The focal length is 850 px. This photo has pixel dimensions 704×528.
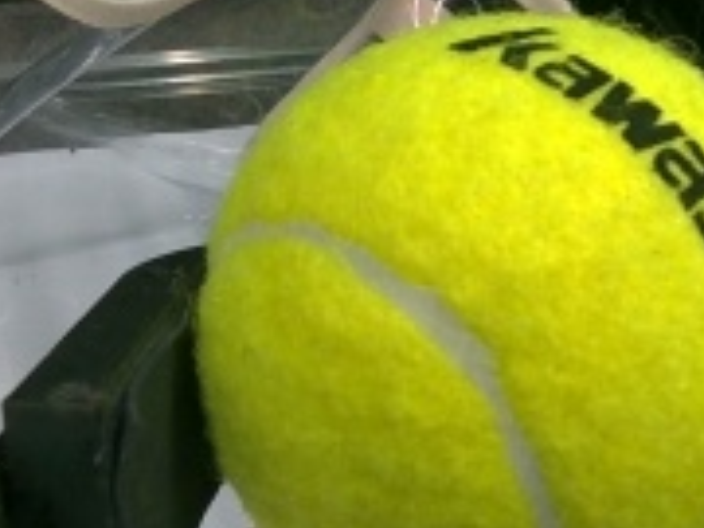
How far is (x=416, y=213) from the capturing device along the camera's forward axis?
6.7cm

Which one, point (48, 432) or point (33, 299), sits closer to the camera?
point (48, 432)

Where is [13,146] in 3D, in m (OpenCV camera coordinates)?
(-0.161, -0.056, 0.422)

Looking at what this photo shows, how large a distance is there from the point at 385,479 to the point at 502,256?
2.1cm

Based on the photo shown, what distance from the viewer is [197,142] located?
445mm

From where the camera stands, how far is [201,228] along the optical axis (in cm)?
42.0

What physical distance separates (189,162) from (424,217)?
385 mm

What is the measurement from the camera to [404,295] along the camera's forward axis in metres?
0.066

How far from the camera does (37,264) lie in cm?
39.4

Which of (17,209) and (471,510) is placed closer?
(471,510)

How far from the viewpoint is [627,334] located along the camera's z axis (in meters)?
0.063

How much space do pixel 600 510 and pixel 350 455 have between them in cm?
2.0

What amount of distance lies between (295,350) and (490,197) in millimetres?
21

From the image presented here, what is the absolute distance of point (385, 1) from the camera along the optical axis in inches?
13.73

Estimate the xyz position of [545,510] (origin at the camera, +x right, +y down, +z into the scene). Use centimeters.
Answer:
(1.5, 1.9, 6.5)

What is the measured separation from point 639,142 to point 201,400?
0.049 meters

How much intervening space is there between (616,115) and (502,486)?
0.031m

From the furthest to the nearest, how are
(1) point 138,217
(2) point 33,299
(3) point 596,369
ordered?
(1) point 138,217 → (2) point 33,299 → (3) point 596,369

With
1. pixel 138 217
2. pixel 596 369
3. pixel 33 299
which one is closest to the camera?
pixel 596 369

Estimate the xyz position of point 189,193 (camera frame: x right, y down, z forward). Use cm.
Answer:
(-7.9, -3.5, 42.8)

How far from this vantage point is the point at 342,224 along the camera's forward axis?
7.0 cm

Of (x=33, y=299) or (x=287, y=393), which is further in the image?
(x=33, y=299)

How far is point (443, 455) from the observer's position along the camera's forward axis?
66mm
